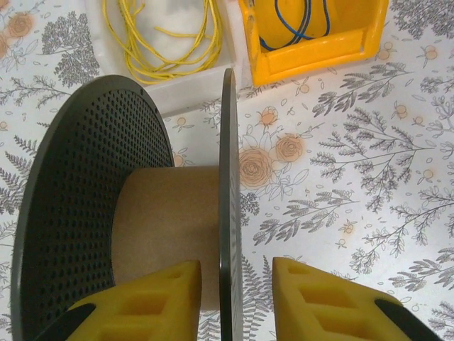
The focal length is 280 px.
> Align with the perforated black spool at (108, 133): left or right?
left
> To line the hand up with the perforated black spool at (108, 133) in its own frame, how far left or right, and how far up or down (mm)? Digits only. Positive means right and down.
-63, -28
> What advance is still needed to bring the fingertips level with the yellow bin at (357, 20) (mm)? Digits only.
225
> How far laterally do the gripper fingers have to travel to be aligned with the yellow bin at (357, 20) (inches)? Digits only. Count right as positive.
+4.6
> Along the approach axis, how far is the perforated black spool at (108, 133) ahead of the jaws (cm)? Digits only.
6.3
